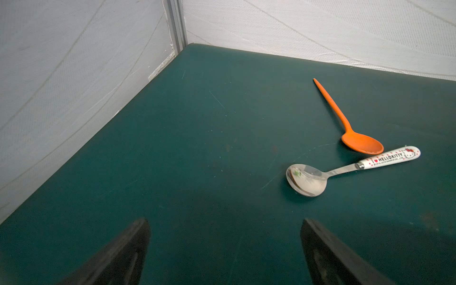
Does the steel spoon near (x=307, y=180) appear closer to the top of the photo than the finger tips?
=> Yes.
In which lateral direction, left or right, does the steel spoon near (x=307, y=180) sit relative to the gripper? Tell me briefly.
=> Hmm, right.
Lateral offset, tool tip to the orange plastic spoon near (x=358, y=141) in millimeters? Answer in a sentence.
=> It comes to 170 millimeters right.
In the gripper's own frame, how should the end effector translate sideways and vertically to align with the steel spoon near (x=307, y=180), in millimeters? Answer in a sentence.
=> It's 84 millimeters right and 22 millimeters down in the gripper's frame.
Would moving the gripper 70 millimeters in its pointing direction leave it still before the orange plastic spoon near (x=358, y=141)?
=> Yes
